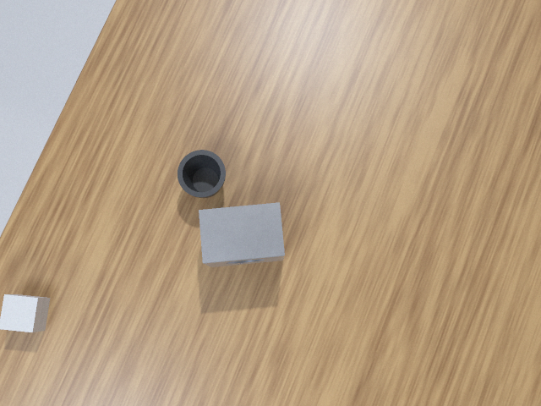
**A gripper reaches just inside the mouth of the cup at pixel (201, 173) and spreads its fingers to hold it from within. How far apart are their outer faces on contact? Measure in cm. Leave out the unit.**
3.6

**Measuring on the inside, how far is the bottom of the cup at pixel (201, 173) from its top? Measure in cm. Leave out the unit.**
3.5

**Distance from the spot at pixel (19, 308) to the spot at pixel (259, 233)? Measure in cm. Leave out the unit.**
23.5

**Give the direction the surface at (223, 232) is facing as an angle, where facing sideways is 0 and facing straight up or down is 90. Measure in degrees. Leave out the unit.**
90

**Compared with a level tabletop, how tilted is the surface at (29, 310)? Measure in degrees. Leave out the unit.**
0

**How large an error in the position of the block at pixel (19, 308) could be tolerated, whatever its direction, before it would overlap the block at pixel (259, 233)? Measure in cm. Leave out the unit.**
15.9

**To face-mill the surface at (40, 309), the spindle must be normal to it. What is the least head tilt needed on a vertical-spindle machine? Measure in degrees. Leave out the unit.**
90

